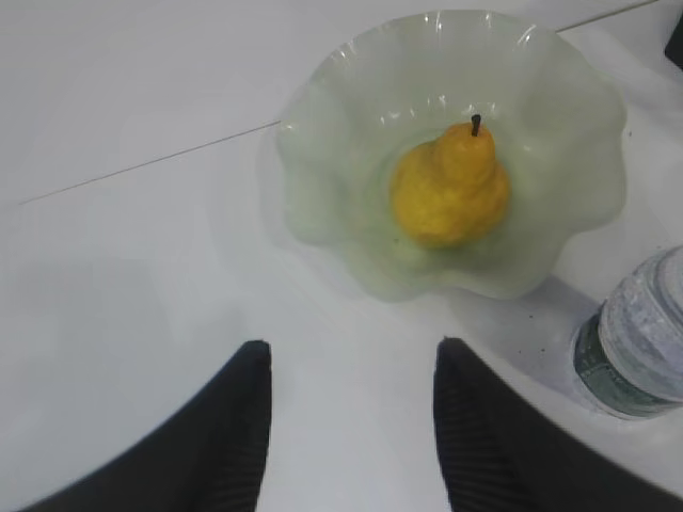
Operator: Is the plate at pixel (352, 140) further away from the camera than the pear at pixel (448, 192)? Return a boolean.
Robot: True
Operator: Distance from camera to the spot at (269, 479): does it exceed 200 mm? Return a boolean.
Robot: True
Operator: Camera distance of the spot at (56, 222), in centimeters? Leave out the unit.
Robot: 43.6
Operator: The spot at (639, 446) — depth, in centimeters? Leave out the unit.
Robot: 29.2
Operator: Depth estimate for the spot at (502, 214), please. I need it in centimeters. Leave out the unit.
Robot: 33.6
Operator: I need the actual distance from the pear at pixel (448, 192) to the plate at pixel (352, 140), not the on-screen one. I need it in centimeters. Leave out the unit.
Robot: 11.5
